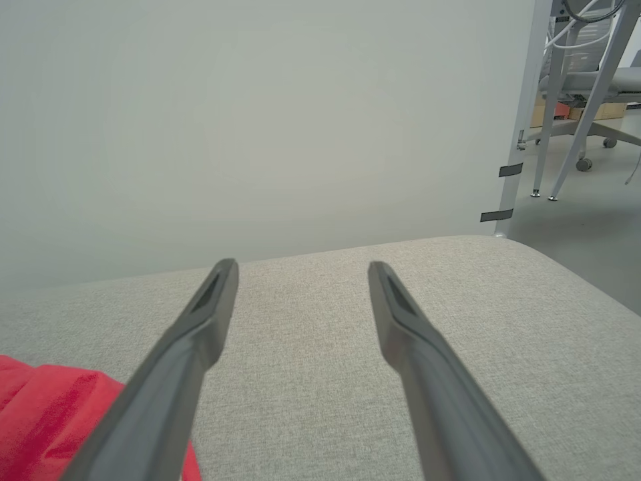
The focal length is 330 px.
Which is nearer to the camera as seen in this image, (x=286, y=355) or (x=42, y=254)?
(x=286, y=355)

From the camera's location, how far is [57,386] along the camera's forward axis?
0.181m

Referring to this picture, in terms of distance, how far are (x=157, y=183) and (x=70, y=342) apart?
1.192 ft

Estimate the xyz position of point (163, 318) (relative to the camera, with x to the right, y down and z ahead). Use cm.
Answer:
(-16.6, 8.3, 33.2)

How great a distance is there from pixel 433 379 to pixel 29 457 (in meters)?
0.209

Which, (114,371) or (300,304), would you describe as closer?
(114,371)

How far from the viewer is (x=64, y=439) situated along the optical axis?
0.158 meters

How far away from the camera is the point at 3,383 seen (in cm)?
19.4

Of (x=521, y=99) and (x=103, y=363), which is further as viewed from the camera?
(x=521, y=99)

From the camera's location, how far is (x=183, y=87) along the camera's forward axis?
525 mm

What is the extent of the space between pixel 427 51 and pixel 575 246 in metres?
1.183

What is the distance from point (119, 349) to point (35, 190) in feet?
1.632

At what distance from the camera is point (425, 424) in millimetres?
67

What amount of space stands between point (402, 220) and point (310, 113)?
283 mm

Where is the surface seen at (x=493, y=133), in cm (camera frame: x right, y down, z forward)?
(31.8, -19.8, 62.5)

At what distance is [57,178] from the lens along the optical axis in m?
0.567

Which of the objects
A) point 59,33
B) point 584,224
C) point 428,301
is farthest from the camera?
point 584,224

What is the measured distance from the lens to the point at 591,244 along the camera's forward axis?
4.378 ft

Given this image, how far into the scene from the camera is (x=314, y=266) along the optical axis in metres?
0.428

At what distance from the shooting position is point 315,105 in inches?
22.23

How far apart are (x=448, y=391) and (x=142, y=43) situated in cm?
62.3

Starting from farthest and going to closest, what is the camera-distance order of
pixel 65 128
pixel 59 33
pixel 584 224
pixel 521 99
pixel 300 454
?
pixel 584 224 > pixel 521 99 > pixel 65 128 > pixel 59 33 > pixel 300 454

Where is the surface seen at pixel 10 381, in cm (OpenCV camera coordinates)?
(-20.7, 9.5, 19.4)
